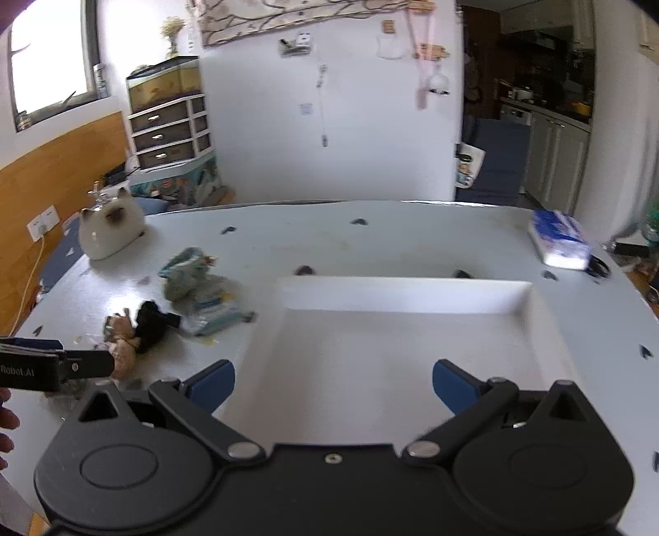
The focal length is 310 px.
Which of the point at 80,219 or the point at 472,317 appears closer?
the point at 472,317

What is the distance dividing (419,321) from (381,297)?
5.4 centimetres

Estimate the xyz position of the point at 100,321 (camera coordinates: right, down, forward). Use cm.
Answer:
(-38.2, 5.7, 38.5)

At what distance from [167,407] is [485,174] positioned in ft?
5.191

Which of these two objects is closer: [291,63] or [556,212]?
[556,212]

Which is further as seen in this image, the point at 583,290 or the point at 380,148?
the point at 380,148

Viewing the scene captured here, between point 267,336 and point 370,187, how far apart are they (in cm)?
120.7

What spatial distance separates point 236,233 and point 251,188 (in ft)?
3.253

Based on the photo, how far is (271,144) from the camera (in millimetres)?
1296

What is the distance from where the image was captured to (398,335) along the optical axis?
0.339 m

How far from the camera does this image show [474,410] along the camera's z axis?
72mm

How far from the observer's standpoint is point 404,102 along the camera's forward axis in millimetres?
1120

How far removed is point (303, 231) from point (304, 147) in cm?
92.5

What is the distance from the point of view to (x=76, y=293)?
44.9 cm

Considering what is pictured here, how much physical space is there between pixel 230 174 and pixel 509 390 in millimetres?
1562

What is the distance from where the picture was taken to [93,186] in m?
1.069

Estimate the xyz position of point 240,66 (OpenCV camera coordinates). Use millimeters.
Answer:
(-424, -969, 1048)

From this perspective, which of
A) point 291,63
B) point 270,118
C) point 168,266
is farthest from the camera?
point 270,118

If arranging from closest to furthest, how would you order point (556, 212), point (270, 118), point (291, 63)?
point (556, 212), point (291, 63), point (270, 118)

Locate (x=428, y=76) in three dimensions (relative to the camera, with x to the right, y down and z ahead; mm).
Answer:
(381, -873, 1016)

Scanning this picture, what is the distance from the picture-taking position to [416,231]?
0.524 metres

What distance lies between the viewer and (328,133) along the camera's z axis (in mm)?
1248

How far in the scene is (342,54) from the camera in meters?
1.006
